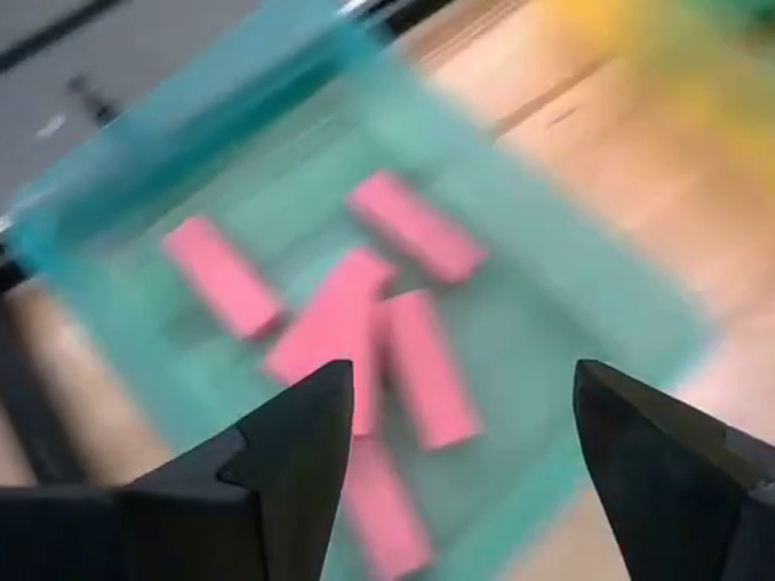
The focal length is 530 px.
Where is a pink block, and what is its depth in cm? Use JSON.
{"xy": [430, 239], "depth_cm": 27.5}
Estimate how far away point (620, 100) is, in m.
0.308
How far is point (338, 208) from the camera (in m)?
0.300
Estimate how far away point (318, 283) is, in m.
0.288
